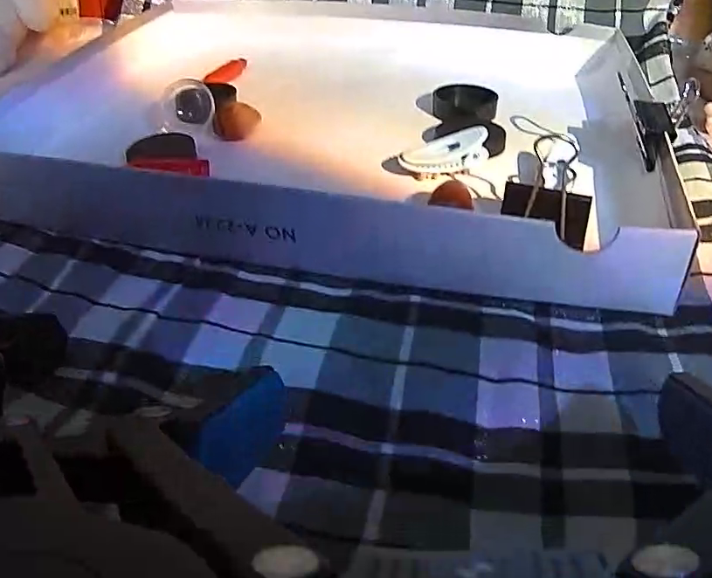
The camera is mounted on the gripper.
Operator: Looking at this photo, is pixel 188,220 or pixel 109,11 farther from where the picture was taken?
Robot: pixel 109,11
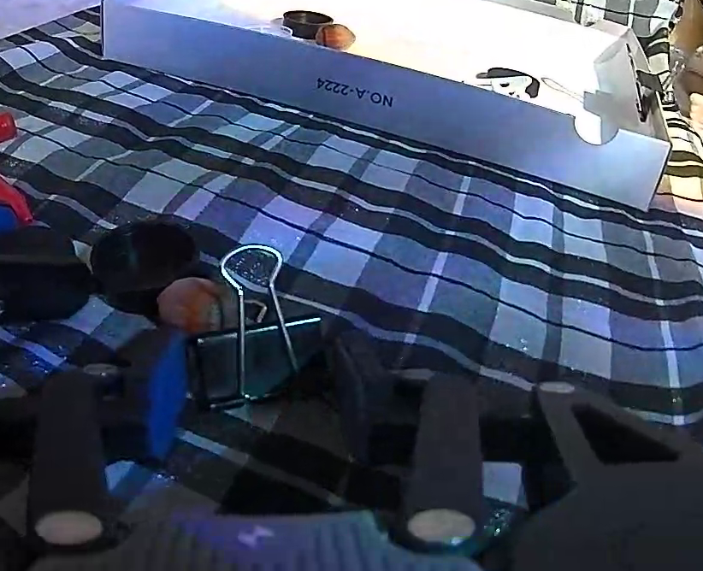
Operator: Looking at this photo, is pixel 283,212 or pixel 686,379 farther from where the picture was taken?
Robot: pixel 283,212
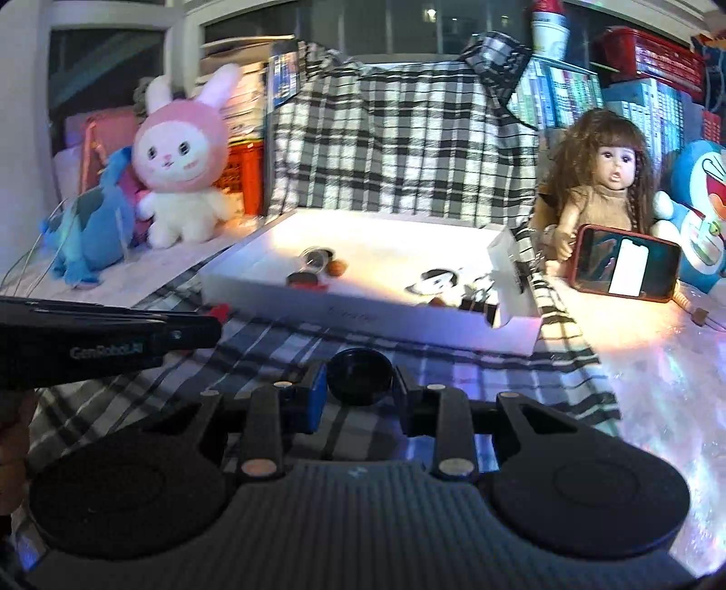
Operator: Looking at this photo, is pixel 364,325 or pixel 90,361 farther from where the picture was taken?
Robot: pixel 364,325
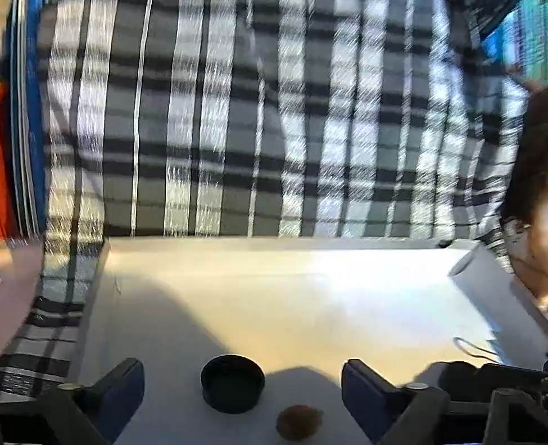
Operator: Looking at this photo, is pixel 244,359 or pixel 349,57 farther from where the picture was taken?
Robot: pixel 349,57
